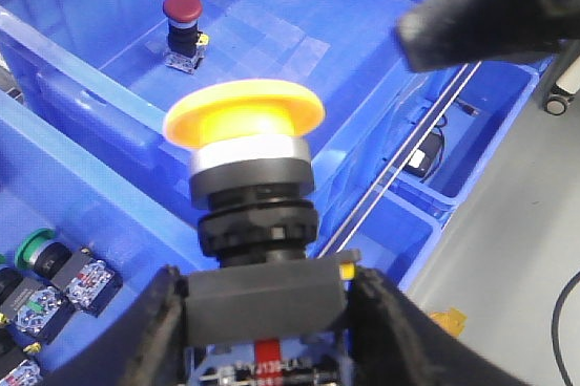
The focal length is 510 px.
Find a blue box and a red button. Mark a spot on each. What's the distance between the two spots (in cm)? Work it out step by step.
Blue box: at (78, 26), depth ≈ 49.0 cm
Red button: at (183, 7), depth ≈ 54.0 cm
Difference in the image plane ≈ 9.8 cm
Depth difference = 54.0 − 49.0 = 5.0 cm
Total distance = √(difference in the image plane² + depth difference²) = √(9.8² + 5.0²) = 11.0 cm
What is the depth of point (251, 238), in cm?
11.0
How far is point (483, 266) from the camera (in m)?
1.320
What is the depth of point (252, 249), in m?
0.113
